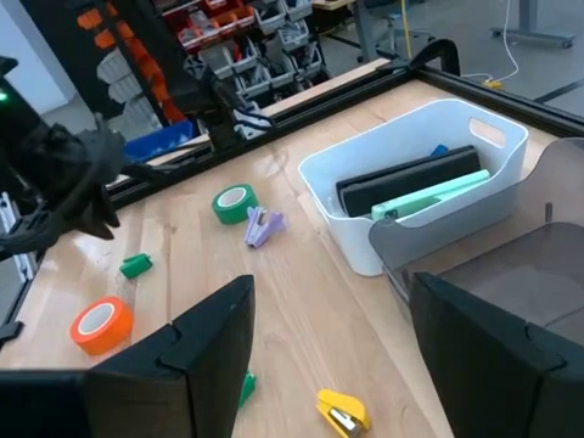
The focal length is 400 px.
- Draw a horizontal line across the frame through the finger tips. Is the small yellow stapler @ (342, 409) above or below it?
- below
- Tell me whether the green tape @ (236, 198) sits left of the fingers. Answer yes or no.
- yes
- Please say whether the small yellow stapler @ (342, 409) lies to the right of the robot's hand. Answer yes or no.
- yes
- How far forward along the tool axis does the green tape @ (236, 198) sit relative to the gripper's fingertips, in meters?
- 0.417 m
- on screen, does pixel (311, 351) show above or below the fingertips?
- below
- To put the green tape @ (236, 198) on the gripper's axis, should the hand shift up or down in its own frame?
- down
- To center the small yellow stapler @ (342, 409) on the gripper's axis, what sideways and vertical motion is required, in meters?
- right: 0.023 m; down: 0.162 m
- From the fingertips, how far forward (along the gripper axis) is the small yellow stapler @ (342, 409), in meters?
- 0.114 m
